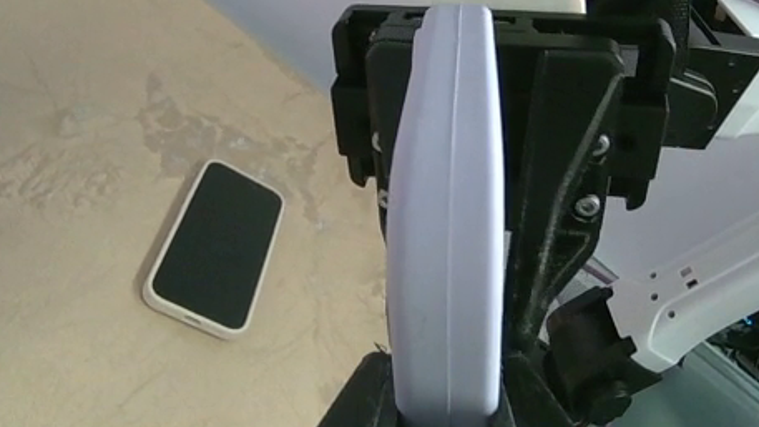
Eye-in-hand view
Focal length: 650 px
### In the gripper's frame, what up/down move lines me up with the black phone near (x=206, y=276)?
Down: 202 mm.

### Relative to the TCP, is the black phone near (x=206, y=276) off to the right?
No.

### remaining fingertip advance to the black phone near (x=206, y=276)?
305 mm.

